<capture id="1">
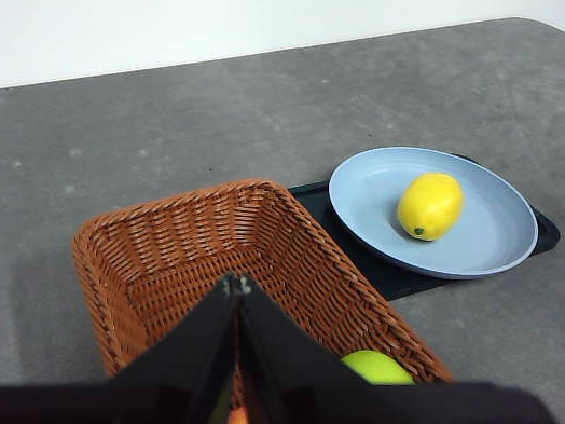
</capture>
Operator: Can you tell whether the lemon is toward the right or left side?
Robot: Right.
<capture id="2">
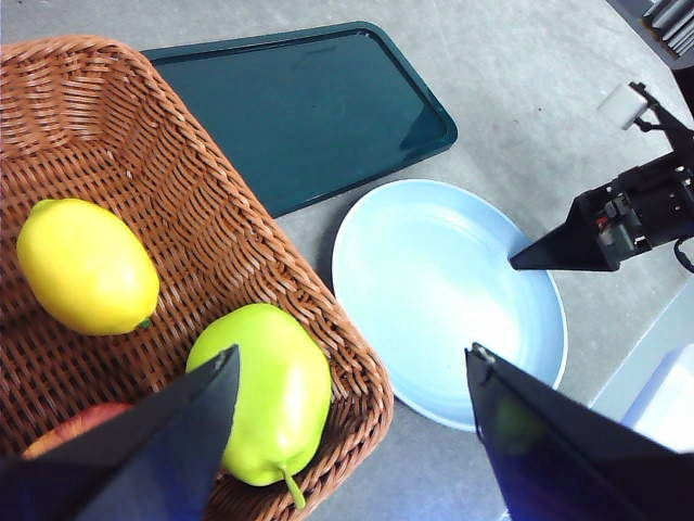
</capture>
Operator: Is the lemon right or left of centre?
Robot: Left.
